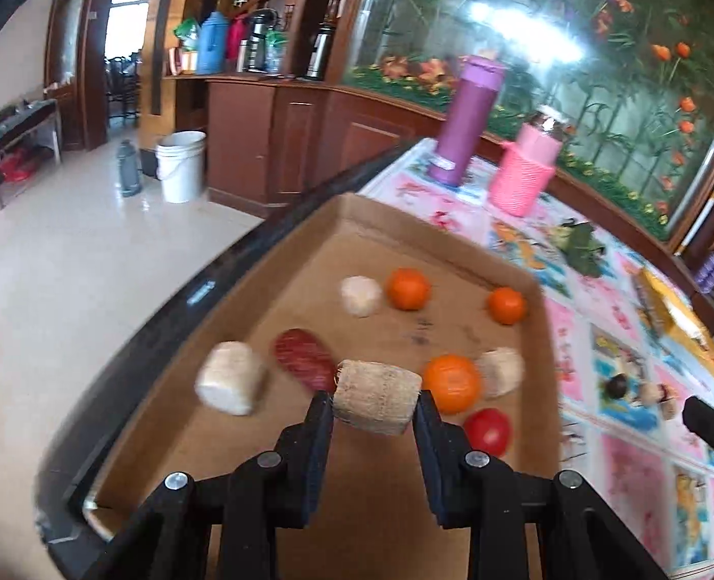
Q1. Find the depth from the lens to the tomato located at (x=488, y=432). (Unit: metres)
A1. 0.148 metres.

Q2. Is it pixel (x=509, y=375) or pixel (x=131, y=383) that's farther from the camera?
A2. Pixel (x=509, y=375).

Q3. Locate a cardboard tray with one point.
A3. (x=384, y=560)

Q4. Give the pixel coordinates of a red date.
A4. (x=303, y=356)

